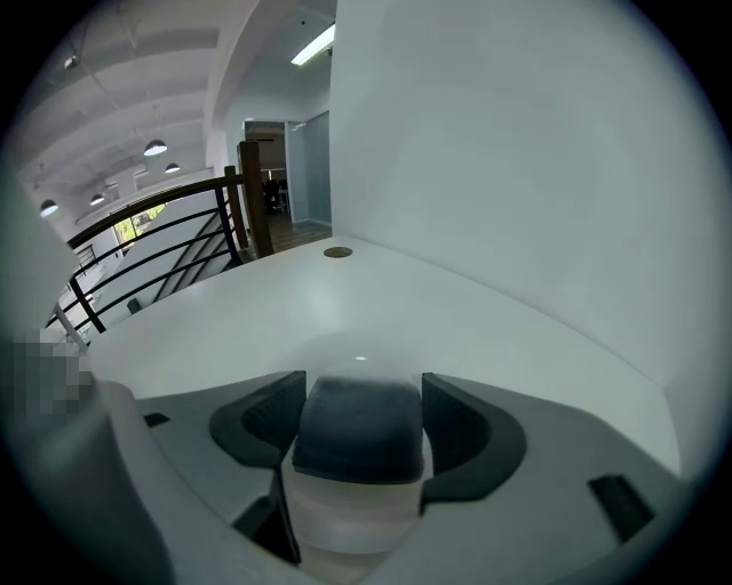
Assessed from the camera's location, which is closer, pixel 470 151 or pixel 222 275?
pixel 470 151

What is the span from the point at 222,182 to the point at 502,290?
5.932 ft

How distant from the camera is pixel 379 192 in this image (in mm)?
351

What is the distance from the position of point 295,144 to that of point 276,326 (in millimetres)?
5230

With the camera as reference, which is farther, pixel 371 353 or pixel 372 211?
pixel 372 211

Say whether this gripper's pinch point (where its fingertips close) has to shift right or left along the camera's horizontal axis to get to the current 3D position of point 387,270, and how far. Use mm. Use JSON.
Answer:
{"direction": "right", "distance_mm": 48}

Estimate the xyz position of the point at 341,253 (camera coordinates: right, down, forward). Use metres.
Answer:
(-0.049, -0.079, 0.360)

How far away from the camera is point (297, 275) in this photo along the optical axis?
28.3 centimetres

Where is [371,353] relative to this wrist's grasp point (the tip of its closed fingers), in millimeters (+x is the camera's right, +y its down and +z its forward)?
(13, 3, 41)

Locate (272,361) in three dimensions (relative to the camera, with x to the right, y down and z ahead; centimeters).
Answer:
(-9.0, 7.1, 15.1)

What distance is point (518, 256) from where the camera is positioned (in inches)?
8.49

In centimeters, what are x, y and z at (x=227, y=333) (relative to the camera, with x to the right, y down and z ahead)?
(-16.7, 5.2, 17.4)

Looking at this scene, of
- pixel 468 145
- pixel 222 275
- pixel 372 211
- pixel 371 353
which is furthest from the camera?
pixel 372 211

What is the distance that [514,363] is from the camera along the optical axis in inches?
5.67

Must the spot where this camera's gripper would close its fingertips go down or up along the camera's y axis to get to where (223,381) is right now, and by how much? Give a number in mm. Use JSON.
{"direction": "down", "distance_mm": 34}

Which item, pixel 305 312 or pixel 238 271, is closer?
pixel 305 312

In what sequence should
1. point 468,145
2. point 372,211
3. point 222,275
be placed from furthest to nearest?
point 372,211, point 222,275, point 468,145

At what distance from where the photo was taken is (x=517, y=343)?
0.165 meters

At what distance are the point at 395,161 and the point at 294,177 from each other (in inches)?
192.97

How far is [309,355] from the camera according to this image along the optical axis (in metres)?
0.151

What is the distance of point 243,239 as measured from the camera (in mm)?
2394

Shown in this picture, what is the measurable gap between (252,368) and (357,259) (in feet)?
0.832

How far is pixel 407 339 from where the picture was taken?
6.98 inches

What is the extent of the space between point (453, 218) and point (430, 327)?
0.202m

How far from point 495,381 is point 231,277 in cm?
42.1

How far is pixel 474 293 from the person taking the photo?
0.812 feet

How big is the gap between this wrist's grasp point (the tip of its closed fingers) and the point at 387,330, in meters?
0.088
